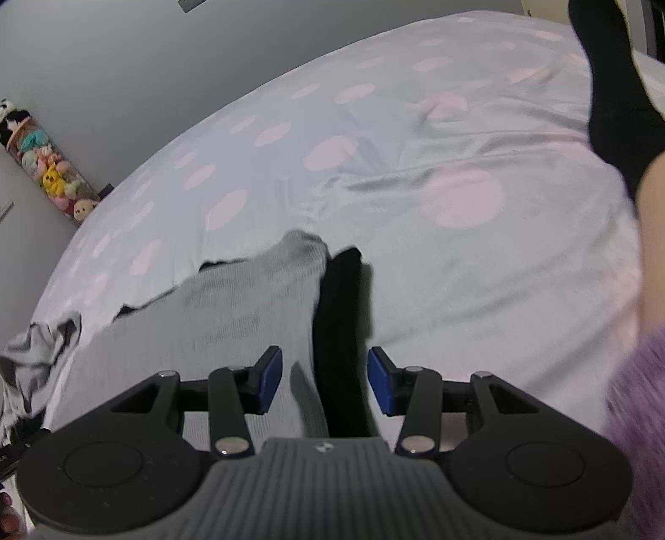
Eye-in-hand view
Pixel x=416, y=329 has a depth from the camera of 7.2 inches.
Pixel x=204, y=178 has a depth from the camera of 18.9 inches.
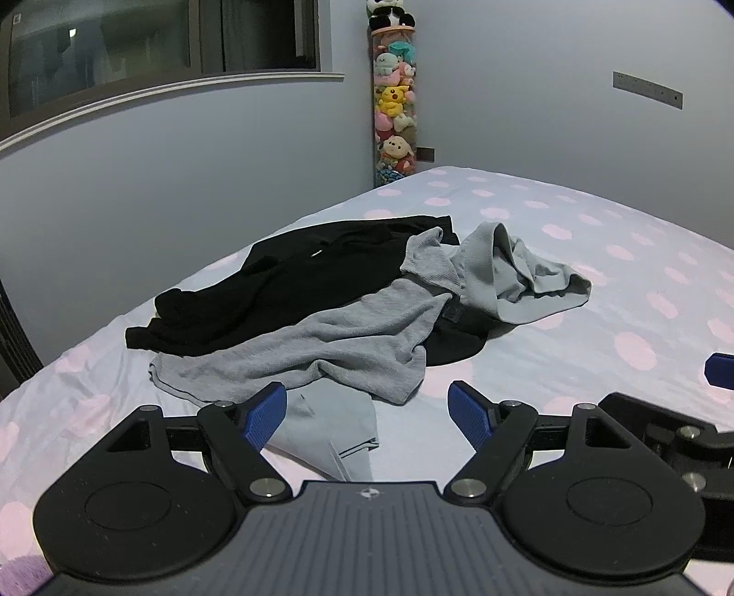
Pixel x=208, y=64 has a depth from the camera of 41.0 inches.
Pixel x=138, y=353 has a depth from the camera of 14.0 inches.
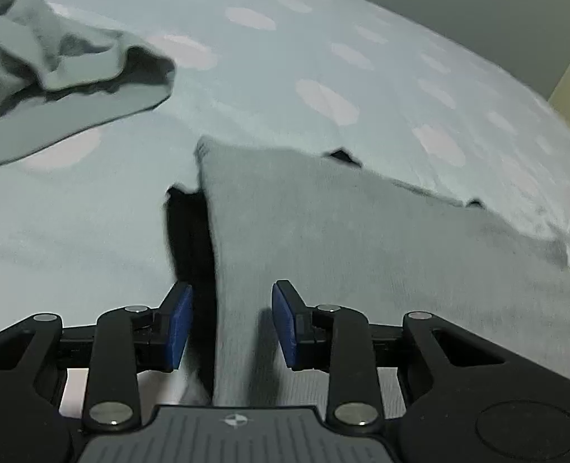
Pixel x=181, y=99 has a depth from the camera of 11.6 inches.
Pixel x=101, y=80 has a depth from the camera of 10.2 inches.
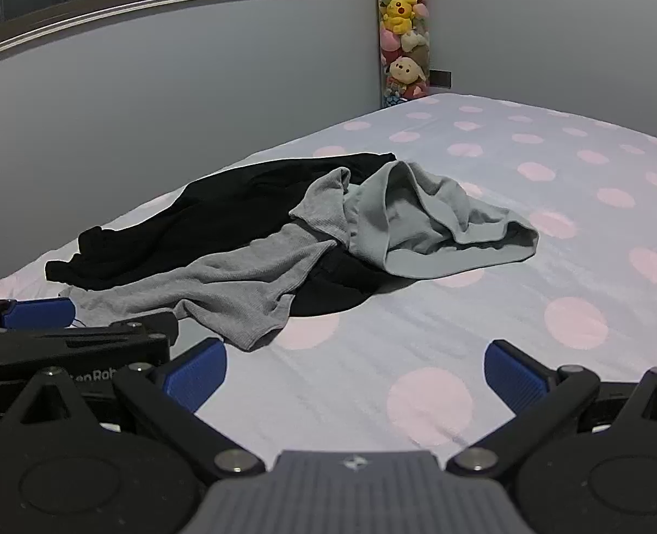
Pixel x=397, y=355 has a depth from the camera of 13.5 inches.
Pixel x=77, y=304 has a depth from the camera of 17.2 inches.
